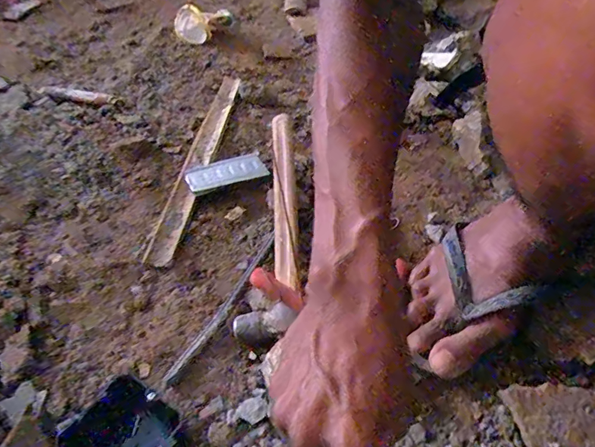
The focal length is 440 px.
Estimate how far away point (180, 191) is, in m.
0.568
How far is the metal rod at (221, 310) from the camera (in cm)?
42.5
